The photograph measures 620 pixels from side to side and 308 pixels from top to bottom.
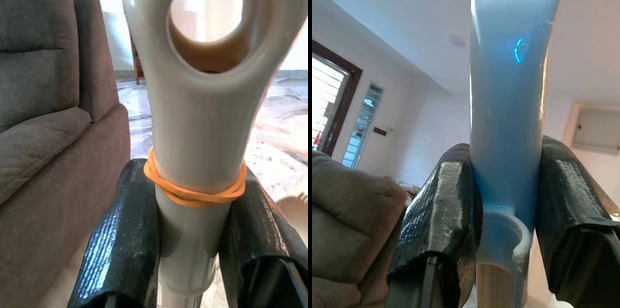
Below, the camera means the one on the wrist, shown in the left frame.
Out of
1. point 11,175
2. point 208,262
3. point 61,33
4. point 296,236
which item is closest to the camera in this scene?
point 296,236

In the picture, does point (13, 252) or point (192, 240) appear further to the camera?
point (13, 252)

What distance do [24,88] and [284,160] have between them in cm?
122.0

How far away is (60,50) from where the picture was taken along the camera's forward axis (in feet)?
2.622

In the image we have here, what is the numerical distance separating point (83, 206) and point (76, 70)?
438 millimetres

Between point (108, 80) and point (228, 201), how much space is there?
3.108 ft

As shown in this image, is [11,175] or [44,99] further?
[44,99]

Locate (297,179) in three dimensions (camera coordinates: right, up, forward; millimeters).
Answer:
(680, -121, 1208)

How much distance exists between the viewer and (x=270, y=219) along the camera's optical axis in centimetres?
5.9

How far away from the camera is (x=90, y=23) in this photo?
0.856 m

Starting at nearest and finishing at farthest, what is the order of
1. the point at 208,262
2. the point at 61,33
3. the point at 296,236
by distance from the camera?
the point at 296,236 < the point at 208,262 < the point at 61,33

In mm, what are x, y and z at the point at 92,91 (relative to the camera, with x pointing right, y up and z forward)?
(-205, 210, 894)

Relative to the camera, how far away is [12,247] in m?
0.607

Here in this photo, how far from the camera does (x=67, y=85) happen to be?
2.722ft

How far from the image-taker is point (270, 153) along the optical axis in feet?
4.627

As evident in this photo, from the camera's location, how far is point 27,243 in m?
0.648

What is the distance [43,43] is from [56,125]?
24.8 centimetres

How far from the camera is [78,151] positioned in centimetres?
81.9

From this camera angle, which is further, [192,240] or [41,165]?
[41,165]

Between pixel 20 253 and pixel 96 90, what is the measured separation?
538mm

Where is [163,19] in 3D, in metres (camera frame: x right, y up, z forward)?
(0.002, 0.026, 0.051)

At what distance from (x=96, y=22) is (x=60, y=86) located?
0.247 meters

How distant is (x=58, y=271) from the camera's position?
2.640 ft
